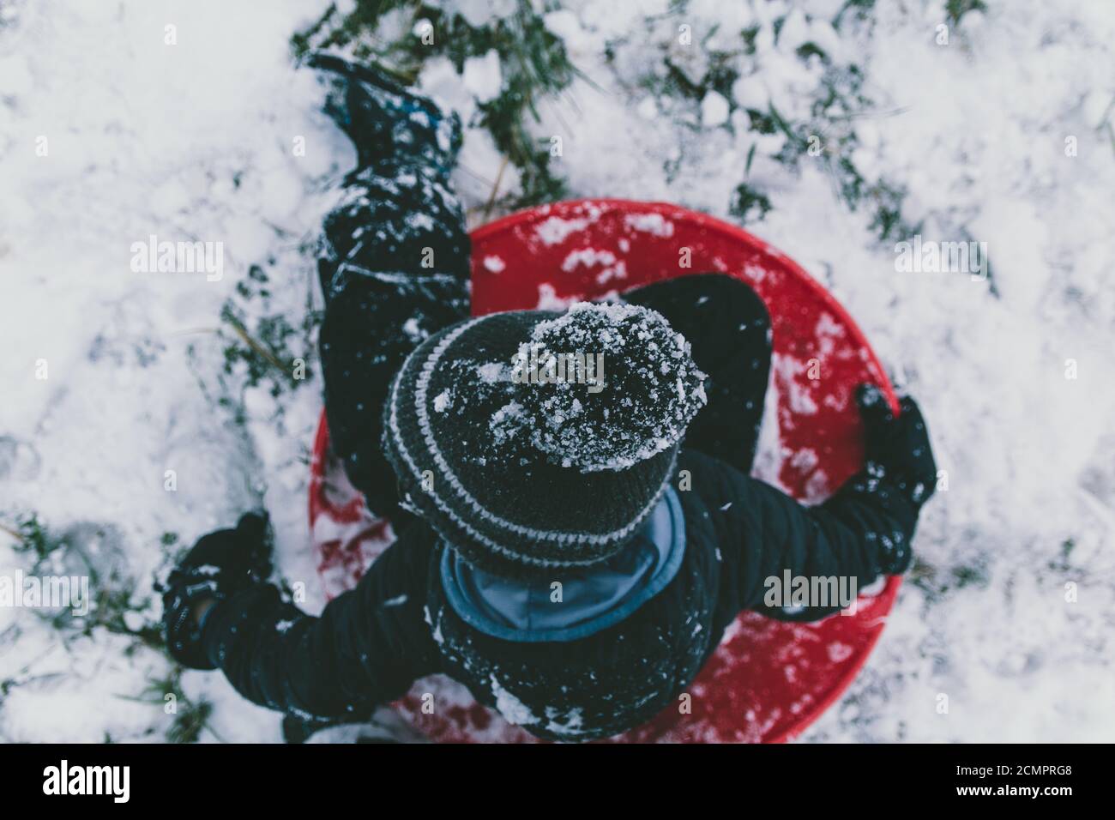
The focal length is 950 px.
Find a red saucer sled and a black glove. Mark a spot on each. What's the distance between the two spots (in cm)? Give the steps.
Red saucer sled: pixel (787, 459), depth ≈ 96.7 cm
Black glove: pixel (212, 581), depth ≈ 93.1 cm
Gap across the image ≈ 58.6 cm
Depth gap = 96.7 - 93.1 = 3.6 cm
Distance = √(gap across the image² + depth gap²) = √(58.6² + 3.6²) = 58.7 cm
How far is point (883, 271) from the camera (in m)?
1.07
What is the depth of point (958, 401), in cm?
106.4
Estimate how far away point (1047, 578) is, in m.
1.09
